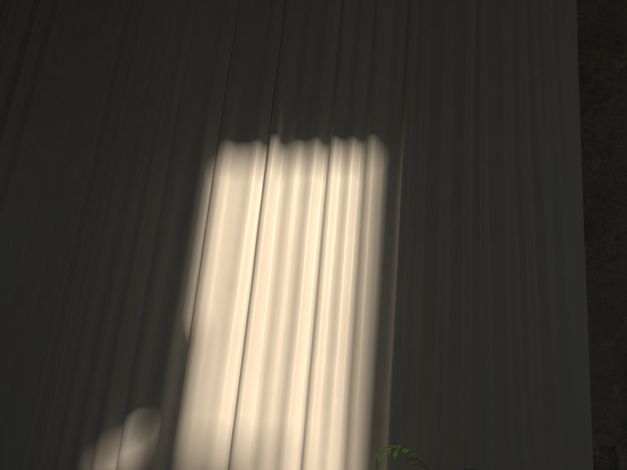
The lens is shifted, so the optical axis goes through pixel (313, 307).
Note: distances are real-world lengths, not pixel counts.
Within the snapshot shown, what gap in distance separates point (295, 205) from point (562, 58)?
9.64 feet

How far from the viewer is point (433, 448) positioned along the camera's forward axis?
4499 millimetres

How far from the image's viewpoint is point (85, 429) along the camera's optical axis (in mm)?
5236

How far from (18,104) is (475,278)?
19.2 ft

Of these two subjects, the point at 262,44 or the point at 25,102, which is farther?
the point at 25,102

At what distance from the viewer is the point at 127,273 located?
222 inches

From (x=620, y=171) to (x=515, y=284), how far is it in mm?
1495

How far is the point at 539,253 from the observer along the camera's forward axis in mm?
4755

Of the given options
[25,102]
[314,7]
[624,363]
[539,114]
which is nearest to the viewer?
[624,363]

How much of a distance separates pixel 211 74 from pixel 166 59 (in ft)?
2.23

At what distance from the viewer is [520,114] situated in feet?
16.8

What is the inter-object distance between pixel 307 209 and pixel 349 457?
2.40 meters

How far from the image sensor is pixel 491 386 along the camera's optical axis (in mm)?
4577

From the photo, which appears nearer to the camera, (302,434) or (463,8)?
(302,434)

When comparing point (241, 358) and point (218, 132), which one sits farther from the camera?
point (218, 132)

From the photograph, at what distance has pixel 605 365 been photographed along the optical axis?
455 cm

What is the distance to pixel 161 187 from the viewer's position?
5.89m

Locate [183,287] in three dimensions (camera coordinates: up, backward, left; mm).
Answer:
(199, -5414, 1309)

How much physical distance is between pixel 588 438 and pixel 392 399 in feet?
5.18

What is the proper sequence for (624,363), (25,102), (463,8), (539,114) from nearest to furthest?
(624,363), (539,114), (463,8), (25,102)

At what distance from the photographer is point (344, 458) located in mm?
4675

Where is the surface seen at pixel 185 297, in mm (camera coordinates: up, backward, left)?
(107, -5419, 1286)

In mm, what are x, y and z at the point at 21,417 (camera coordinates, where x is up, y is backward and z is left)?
(-1118, -5469, 2972)
